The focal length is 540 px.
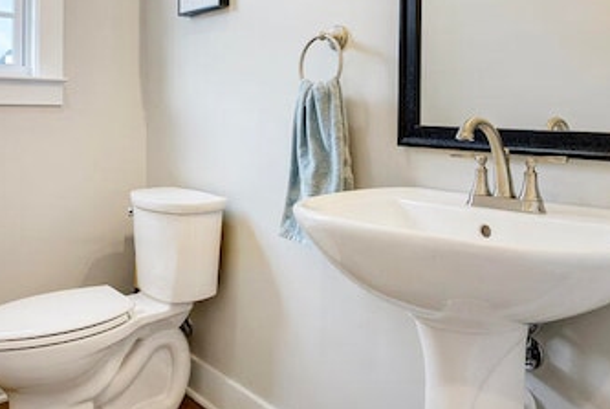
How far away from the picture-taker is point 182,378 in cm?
198

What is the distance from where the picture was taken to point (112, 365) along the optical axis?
69.5 inches

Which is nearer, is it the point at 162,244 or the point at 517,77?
the point at 517,77

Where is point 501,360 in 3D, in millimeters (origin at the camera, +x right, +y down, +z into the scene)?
(344, 266, 990)

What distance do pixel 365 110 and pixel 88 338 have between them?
1.00 metres

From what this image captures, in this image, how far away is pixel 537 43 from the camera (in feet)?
3.54

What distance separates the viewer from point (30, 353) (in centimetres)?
152

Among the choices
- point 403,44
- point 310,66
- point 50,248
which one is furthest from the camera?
point 50,248

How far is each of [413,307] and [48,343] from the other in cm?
108

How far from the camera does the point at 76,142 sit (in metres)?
2.17

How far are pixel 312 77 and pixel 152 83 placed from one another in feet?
3.25

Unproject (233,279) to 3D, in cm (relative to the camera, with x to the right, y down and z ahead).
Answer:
(-25, 25, 194)

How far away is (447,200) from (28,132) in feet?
5.40

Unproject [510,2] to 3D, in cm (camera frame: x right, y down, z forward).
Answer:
(44, -44, 111)

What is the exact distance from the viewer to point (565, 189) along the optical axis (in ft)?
3.46

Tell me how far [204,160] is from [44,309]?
2.27 ft

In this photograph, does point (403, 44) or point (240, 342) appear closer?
point (403, 44)

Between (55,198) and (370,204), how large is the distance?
148 cm

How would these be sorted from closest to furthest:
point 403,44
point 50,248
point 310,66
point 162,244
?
point 403,44 < point 310,66 < point 162,244 < point 50,248

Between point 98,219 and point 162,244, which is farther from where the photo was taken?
point 98,219

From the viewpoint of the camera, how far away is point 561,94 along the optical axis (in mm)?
1052

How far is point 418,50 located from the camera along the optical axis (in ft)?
4.10

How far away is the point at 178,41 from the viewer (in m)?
2.06
